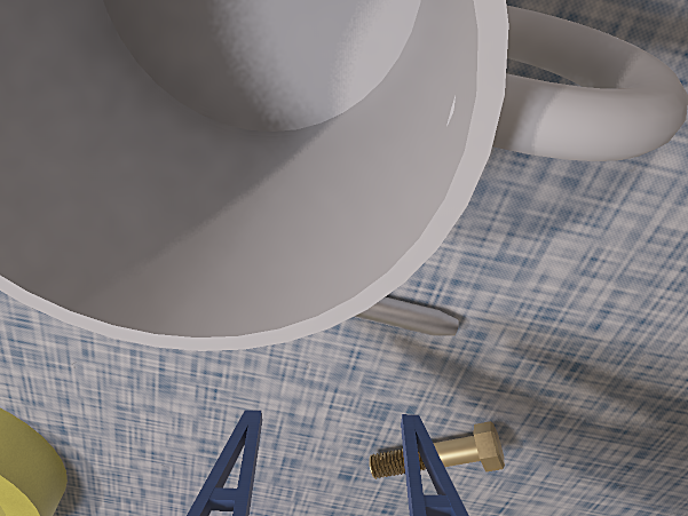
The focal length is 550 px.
<question>I wonder which is closer to the gripper fingertips, the plug or the bolt. Answer in a sentence.</question>
<answer>Relative to the fingertips, the closer of the plug and the bolt is the plug.</answer>
<question>how far is point (591, 389) away from the gripper tips
Give it in inches. Answer in a sentence.</question>
<answer>The separation between the fingertips and point (591, 389) measures 4.6 inches.</answer>
<question>Which way should the end effector shift to line up with the mug, left or right? Answer in a sentence.</question>
<answer>Compared with the jaws, the mug is off to the left.</answer>
